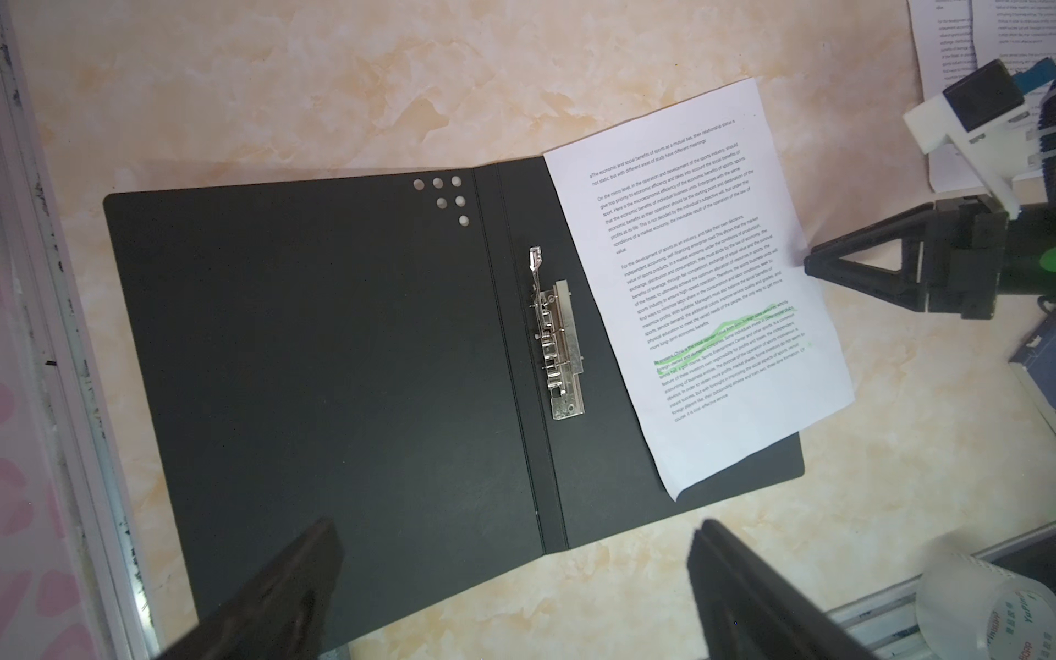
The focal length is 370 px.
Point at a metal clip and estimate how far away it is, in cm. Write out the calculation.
Pixel: (562, 361)
Opposite edges: (539, 247), (571, 416)
Span in pixels = sqrt((571 - 539)^2 + (416 - 247)^2) = 172 px
Real span ≈ 13.4 cm
Distance = focal length * real span / span in pixels = 370 * 13.4 / 172 = 28.8 cm
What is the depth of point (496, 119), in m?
0.303
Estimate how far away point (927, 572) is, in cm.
36.4
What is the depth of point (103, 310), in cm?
26.5
